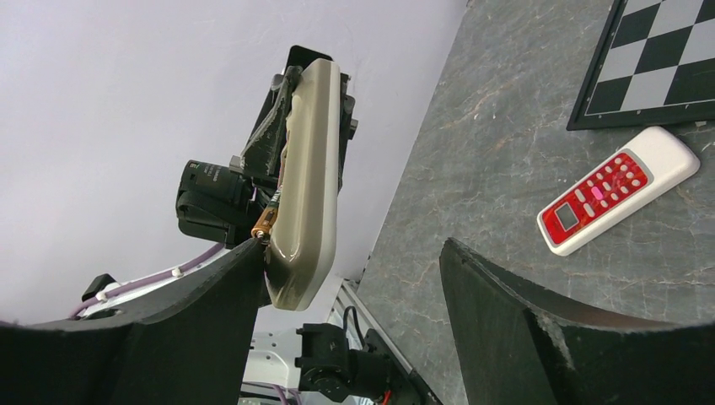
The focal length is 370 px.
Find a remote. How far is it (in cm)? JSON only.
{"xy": [648, 166], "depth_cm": 29.4}
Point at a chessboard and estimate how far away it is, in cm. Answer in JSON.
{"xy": [648, 83], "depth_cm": 31.4}
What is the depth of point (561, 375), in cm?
6.2
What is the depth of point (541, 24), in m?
0.508
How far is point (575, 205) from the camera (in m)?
0.344
